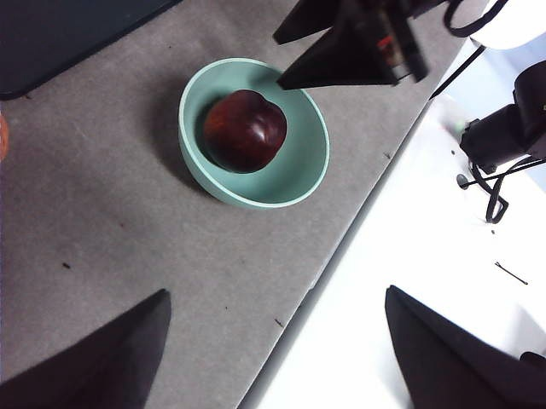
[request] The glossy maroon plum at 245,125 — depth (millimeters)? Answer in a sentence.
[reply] Along the camera's viewing axis, the glossy maroon plum at 245,125 is 277 millimeters out.
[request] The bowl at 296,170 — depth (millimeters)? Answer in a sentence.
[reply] Along the camera's viewing axis, the bowl at 296,170 is 322 millimeters out.
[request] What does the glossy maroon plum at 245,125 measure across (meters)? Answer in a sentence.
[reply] The glossy maroon plum at 245,125 measures 0.059 meters across.
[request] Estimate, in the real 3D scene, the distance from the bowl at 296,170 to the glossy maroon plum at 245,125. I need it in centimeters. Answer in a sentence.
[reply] The glossy maroon plum at 245,125 lies at a distance from the bowl at 296,170 of about 6.5 centimeters.
